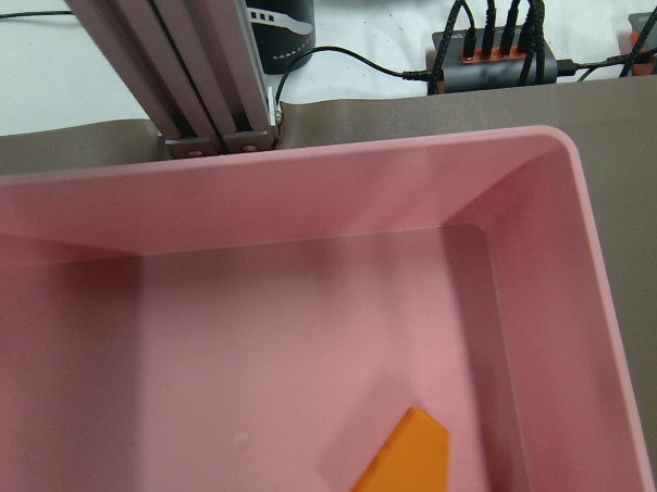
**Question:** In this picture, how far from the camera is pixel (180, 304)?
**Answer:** 29.4 centimetres

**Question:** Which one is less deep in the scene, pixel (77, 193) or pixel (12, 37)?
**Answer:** Pixel (77, 193)

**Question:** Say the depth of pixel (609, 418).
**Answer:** 18.8 centimetres

